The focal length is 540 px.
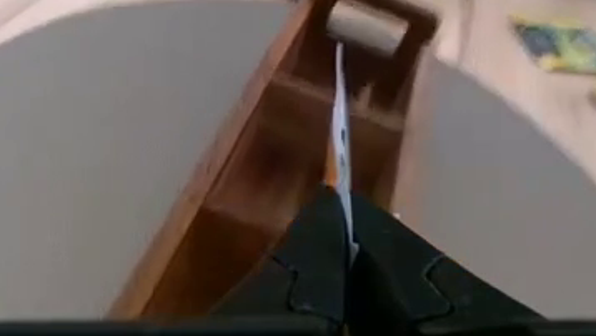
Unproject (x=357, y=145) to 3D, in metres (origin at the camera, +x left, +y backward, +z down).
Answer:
(-0.027, -0.246, -0.011)

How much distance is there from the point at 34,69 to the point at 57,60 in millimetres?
13

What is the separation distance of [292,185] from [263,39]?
125 mm

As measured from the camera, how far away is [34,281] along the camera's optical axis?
201mm

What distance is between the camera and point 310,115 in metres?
0.243

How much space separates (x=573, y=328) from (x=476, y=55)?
0.383 m

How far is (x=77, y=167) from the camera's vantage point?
23.9cm

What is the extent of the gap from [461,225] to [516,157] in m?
0.077

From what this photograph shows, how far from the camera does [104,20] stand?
1.013 feet

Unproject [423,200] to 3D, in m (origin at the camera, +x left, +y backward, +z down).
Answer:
(-0.064, -0.280, 0.016)

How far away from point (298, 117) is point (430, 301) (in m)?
0.186

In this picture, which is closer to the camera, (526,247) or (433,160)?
(526,247)

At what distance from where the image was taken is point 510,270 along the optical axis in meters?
0.265

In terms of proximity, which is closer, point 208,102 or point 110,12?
point 208,102

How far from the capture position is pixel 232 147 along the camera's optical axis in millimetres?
202

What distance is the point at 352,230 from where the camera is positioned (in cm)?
8.7

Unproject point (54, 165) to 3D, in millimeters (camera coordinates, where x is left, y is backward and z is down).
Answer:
(107, -236, -1)

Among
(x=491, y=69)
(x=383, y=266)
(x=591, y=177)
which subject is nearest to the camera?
(x=383, y=266)

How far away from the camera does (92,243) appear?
217mm

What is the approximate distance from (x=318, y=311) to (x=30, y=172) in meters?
0.206

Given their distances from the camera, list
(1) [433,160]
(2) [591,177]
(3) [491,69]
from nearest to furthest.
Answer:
(1) [433,160]
(2) [591,177]
(3) [491,69]

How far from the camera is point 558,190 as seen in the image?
0.313 m

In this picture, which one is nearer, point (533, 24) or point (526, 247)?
point (526, 247)
